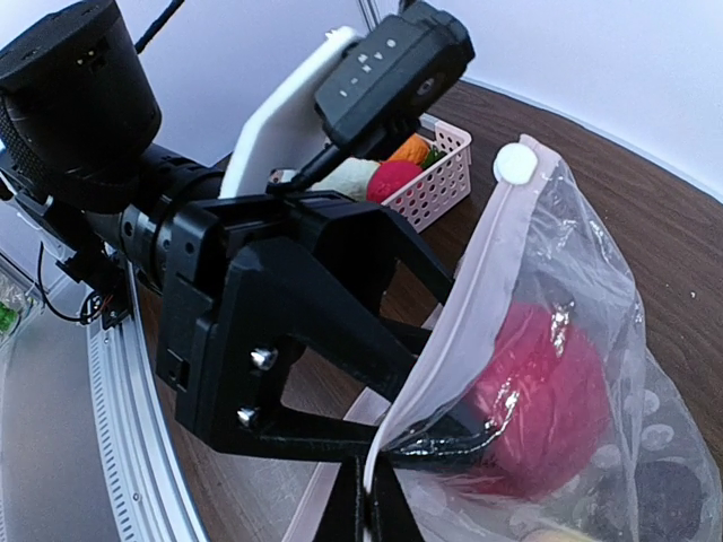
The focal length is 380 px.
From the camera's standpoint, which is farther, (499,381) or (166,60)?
(166,60)

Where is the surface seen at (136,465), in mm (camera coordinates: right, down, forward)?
(-286, 244, 371)

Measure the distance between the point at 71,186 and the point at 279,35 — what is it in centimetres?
76.5

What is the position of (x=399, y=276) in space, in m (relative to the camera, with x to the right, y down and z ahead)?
(0.036, 0.008, 0.429)

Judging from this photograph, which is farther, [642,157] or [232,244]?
[642,157]

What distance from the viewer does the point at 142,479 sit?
358mm

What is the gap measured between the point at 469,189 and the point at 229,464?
42.5 centimetres

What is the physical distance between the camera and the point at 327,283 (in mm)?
96

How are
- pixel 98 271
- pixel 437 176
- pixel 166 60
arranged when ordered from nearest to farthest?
pixel 437 176, pixel 98 271, pixel 166 60

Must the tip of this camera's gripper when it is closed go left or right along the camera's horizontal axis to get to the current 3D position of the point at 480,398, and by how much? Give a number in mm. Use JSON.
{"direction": "right", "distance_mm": 31}

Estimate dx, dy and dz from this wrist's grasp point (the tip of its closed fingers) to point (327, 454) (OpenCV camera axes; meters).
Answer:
(-0.013, -0.001, 0.008)

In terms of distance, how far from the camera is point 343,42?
0.327 ft

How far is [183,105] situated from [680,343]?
894 millimetres

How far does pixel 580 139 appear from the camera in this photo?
47.2cm

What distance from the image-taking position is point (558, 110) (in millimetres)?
531

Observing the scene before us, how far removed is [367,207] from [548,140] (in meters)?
0.450

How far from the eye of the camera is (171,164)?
147 mm

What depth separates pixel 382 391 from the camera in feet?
0.302

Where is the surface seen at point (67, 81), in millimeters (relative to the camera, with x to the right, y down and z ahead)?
(-93, -58, 83)

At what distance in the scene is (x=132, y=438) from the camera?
39.6 centimetres

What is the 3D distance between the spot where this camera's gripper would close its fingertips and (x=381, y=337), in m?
0.038

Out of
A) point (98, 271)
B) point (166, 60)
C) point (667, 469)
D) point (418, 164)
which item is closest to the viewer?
point (667, 469)

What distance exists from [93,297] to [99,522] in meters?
0.427

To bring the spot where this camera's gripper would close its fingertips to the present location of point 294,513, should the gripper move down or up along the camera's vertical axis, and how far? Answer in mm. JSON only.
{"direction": "down", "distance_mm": 173}

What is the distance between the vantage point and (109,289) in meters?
0.564

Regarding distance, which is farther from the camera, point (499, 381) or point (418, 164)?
point (418, 164)

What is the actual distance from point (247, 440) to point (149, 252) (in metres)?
0.081
